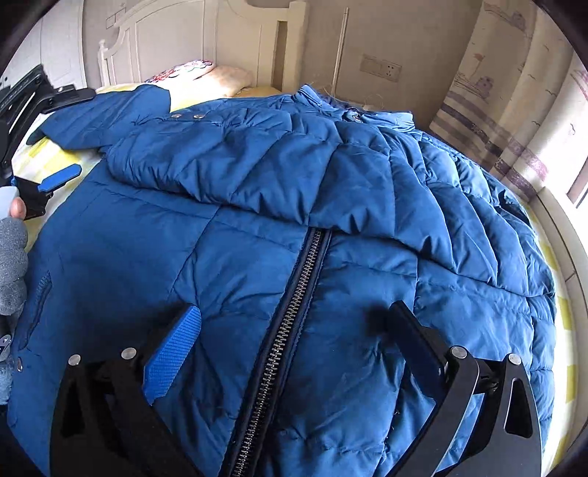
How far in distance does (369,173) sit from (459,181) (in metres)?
0.15

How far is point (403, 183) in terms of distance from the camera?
0.504 ft

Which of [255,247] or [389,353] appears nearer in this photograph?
[389,353]

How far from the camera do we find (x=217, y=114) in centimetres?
21.1

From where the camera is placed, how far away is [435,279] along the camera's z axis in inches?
4.89

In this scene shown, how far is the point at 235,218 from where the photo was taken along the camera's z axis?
0.15 meters

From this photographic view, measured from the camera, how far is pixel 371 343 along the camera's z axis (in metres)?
0.10

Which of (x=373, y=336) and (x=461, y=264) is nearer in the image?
(x=373, y=336)

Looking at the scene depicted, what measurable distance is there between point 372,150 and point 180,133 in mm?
176

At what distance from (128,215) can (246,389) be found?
0.496 feet

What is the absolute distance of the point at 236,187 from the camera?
0.14 meters

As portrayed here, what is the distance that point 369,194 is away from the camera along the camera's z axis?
140 millimetres

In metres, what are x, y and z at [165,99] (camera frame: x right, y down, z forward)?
(-0.191, -0.211, 0.242)

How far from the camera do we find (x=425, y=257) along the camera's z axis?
0.13 meters

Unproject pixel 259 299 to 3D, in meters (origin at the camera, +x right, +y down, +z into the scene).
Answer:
(-0.019, 0.028, 0.112)

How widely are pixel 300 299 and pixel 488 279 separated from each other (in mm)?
140

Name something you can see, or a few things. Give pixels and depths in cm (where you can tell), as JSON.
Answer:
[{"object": "blue padded jacket", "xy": [294, 206], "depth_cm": 13.9}, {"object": "bed", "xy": [562, 316]}]

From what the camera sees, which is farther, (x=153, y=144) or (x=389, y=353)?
(x=153, y=144)
